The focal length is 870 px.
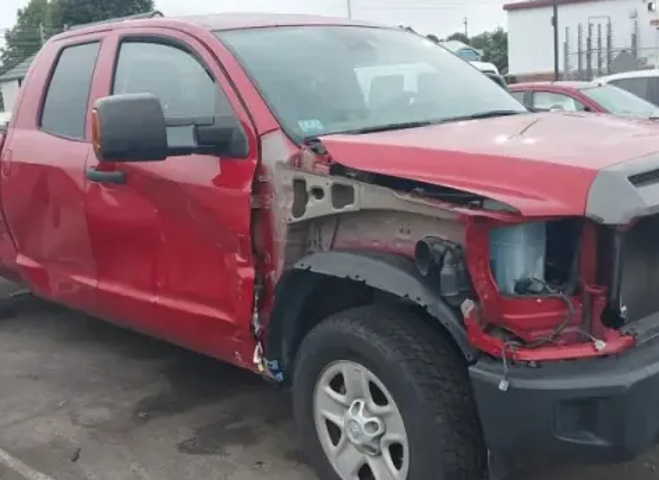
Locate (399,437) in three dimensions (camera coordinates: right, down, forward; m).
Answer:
(0.24, 0.69, 3.05)

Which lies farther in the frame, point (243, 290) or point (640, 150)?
point (243, 290)

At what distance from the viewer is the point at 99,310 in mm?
4518

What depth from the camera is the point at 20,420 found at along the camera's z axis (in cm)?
448

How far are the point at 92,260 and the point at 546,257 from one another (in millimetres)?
2445

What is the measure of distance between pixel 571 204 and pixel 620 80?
955cm

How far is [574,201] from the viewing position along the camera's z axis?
8.63 ft

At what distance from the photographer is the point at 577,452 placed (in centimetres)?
272

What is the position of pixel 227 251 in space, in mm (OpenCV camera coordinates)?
(-419, 49, 3599)

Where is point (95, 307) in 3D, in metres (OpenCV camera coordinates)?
(-1.21, 0.35, 4.53)

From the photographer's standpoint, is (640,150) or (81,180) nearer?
(640,150)

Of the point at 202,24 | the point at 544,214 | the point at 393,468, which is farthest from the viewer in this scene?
the point at 202,24

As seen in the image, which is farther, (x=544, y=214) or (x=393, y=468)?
(x=393, y=468)

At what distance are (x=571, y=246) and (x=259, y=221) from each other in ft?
4.11

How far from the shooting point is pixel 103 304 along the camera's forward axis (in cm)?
442

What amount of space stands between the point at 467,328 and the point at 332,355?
60cm

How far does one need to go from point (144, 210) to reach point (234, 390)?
50.4 inches

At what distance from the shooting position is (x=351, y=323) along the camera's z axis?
3107 millimetres

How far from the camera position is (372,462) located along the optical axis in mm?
3181

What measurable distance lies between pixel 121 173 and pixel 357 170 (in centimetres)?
139

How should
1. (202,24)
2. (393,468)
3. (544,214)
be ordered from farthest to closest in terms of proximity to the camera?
(202,24)
(393,468)
(544,214)

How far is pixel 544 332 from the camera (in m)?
2.74

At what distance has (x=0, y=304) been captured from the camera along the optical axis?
6866 mm
